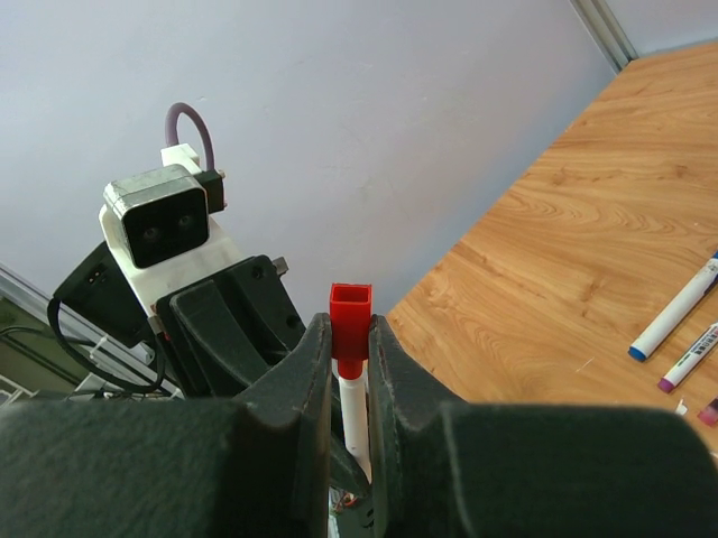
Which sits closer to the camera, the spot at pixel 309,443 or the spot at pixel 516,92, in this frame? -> spot at pixel 309,443
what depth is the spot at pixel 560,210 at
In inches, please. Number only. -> 24.5
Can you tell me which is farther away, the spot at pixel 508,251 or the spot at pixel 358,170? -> spot at pixel 358,170
